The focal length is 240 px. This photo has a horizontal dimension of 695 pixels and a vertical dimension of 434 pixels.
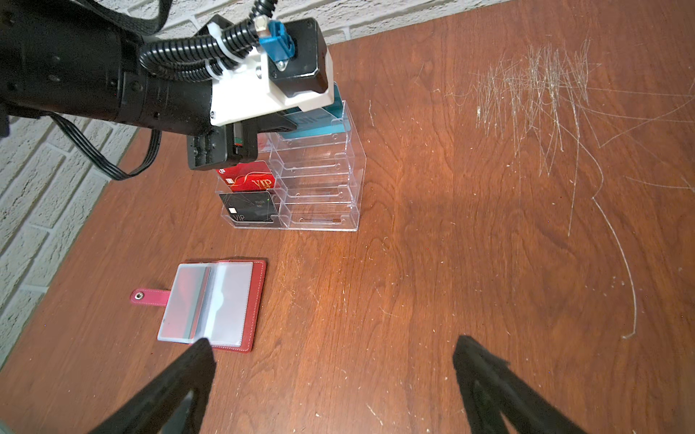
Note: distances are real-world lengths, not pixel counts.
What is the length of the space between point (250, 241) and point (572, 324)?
360 mm

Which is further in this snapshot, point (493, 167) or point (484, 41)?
point (484, 41)

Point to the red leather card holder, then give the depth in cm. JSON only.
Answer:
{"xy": [220, 300], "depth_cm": 31.9}

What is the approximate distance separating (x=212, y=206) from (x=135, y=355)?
225mm

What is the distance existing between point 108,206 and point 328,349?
1.901 ft

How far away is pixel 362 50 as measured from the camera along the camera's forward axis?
445mm

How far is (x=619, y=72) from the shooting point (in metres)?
0.272

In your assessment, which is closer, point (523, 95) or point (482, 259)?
point (482, 259)

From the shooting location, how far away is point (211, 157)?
0.651 feet

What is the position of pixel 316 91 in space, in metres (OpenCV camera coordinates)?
(-0.011, -0.072, 0.156)

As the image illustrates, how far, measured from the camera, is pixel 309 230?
329 mm

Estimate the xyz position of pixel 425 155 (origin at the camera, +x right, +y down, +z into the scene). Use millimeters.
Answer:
(119, -68, 315)

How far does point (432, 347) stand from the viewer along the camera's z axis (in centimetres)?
23.1

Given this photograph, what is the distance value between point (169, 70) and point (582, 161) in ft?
1.223

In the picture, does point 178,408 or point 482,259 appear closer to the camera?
point 178,408

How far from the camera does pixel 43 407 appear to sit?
370mm

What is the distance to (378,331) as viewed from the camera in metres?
0.253

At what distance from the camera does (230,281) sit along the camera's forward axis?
1.068 ft
